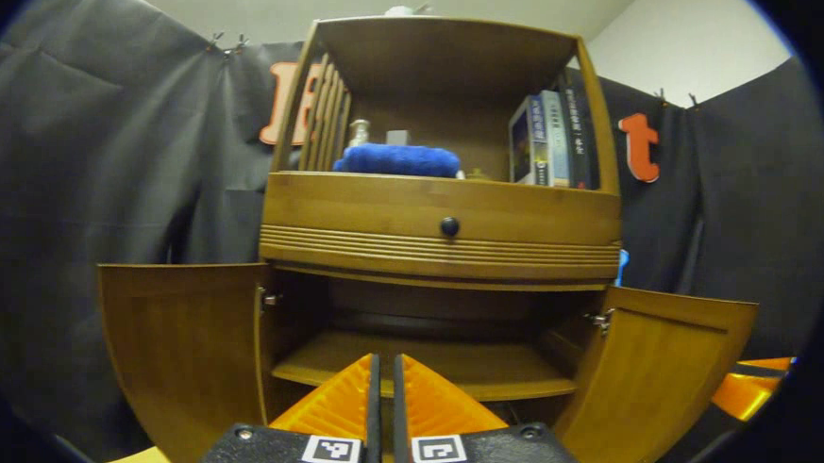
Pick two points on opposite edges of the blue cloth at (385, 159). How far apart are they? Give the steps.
True span ≈ 17.8 cm
Edges: (342, 157), (460, 163)
Span in pixels = sqrt((460 - 342)^2 + (163 - 157)^2) = 118 px
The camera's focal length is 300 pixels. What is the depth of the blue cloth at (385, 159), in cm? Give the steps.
Distance from the camera = focal length * true span / span in pixels = 300 * 17.8 / 118 = 45.3 cm
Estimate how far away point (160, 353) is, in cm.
21.3
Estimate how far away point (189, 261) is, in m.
0.708
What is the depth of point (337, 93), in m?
0.747
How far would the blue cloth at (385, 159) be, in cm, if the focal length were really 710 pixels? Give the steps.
Distance from the camera = focal length * true span / span in pixels = 710 * 17.8 / 118 = 107.1 cm
